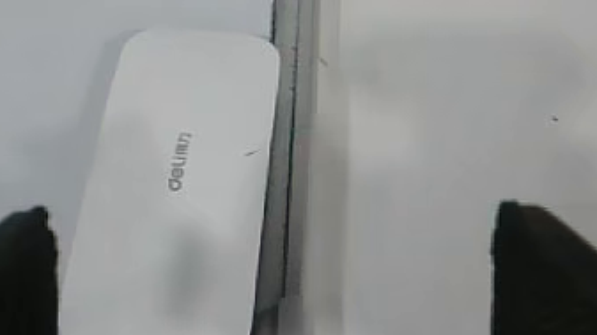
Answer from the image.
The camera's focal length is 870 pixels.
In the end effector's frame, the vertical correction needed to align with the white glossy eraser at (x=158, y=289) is 10.1 cm down.
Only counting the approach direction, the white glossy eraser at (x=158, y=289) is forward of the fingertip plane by 12.5 cm.
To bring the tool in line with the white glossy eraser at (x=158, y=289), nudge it left.
